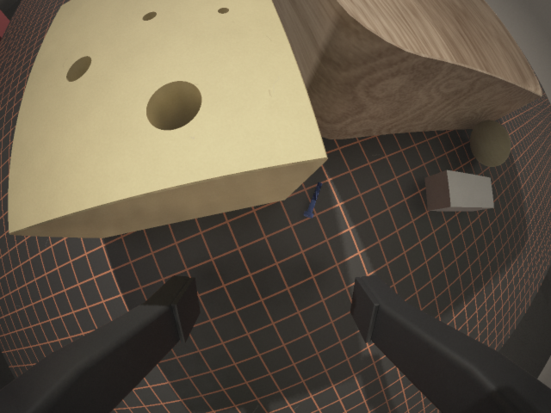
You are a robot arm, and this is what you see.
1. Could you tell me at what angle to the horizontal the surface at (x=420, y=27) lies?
0 degrees.
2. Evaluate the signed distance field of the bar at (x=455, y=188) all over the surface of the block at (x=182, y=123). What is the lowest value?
11 cm.
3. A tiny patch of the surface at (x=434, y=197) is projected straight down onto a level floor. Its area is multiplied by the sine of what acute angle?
0 degrees.
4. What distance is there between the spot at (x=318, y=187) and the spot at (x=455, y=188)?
10 cm.
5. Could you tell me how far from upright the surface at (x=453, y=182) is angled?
89 degrees.
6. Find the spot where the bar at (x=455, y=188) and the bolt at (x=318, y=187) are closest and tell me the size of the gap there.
9 cm.
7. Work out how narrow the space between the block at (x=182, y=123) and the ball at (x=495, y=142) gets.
17 cm.
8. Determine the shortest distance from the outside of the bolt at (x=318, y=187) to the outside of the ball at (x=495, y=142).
15 cm.
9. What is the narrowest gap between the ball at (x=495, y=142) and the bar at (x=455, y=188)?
2 cm.
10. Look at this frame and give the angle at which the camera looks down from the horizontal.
80 degrees.
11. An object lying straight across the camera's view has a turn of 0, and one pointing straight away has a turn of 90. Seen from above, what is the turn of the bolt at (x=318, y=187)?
68 degrees.
